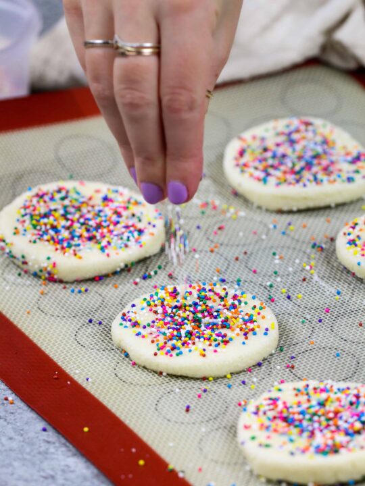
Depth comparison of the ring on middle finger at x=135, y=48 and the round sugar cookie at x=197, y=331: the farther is the round sugar cookie.
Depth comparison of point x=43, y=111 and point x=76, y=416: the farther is point x=43, y=111.
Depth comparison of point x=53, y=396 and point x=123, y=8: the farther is point x=53, y=396.
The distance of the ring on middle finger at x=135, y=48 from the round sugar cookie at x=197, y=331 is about 15.6 cm.
